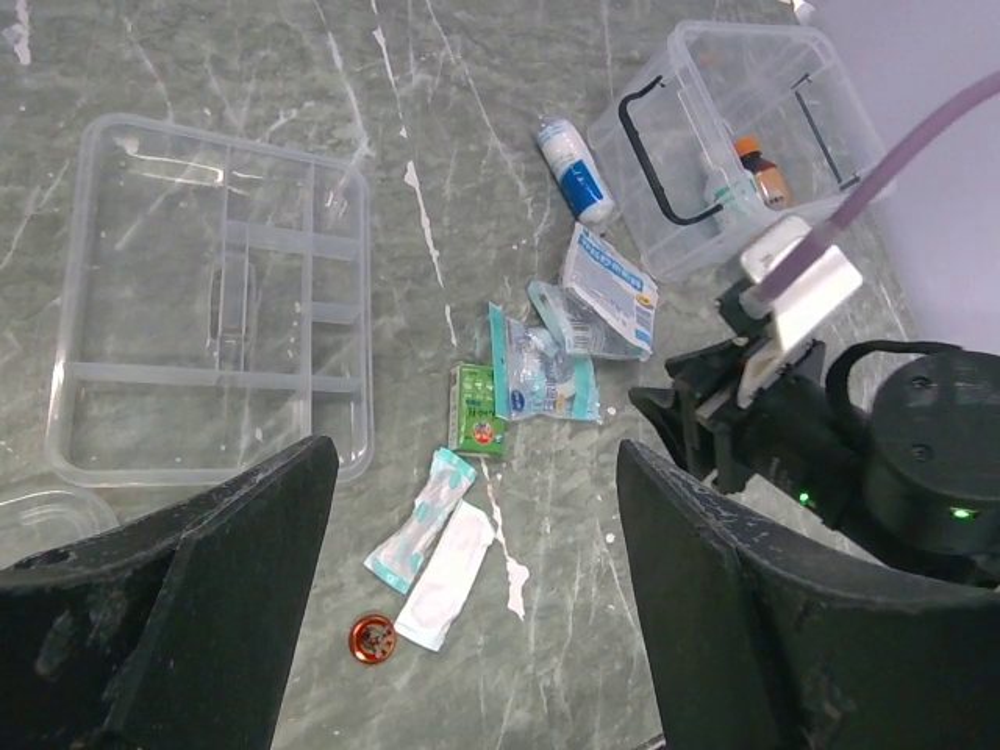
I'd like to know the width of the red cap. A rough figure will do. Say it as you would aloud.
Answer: one inch
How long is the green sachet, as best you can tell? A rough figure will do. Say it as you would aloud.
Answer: two inches
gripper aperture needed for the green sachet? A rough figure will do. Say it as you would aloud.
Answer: one inch
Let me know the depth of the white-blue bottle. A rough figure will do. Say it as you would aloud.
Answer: nineteen inches
